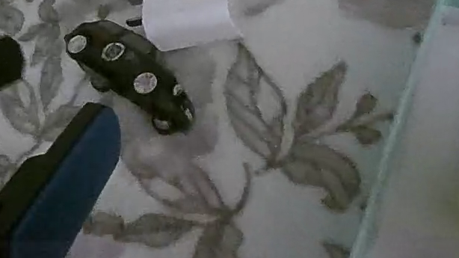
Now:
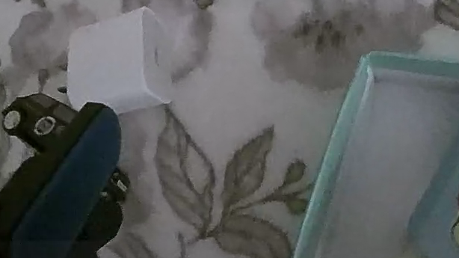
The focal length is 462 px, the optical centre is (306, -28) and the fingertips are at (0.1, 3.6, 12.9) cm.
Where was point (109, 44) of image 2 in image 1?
out of view
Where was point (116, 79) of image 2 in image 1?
[194, 9]
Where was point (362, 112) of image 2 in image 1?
[434, 47]
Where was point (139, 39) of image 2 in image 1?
out of view
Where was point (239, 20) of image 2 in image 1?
out of view
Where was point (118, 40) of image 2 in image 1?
out of view
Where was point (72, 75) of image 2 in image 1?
[147, 3]
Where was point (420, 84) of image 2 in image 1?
out of view
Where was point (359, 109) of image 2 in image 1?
[434, 43]
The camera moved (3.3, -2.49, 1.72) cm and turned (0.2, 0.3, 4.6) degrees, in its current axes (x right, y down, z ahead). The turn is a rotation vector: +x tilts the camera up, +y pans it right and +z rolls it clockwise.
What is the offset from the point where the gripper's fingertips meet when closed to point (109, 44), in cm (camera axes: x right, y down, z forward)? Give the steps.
In image 1: out of view, so can't triangulate
Depth ≈ 18.5 cm
Right of the camera ≈ -8.5 cm
Down from the camera ≈ 3.1 cm
Offset = (right, down, depth) - fingertips = (-8.5, 3.1, 18.5) - (0.1, 3.6, 12.9) = (-8.6, -0.5, 5.6) cm
Would the fingertips close on that exact spot? no
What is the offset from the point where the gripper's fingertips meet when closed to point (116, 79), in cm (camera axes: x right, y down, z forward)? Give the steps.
In image 1: (194, 9)
Lens distortion: too large to triangulate
Depth ≈ 17.5 cm
Right of the camera ≈ -7.8 cm
Down from the camera ≈ 4.4 cm
Offset = (right, down, depth) - fingertips = (-7.8, 4.4, 17.5) - (0.1, 3.6, 12.9) = (-7.9, 0.8, 4.6) cm
Would the fingertips close on that exact spot? no
